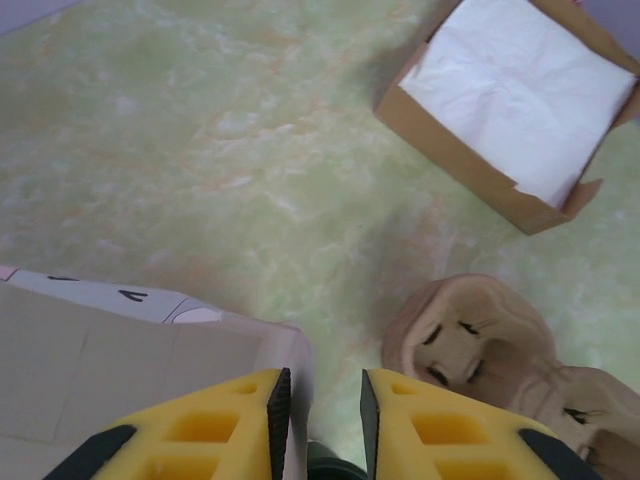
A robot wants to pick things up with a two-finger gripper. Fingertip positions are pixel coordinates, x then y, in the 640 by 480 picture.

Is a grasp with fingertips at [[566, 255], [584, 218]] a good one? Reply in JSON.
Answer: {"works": false, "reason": "misses"}

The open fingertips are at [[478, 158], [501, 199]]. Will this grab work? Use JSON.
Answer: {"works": false, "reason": "slips"}

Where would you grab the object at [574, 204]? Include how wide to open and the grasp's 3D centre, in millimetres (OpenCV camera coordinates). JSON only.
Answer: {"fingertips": [[465, 134], [465, 187]], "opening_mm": 53, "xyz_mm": [135, -73, 363]}

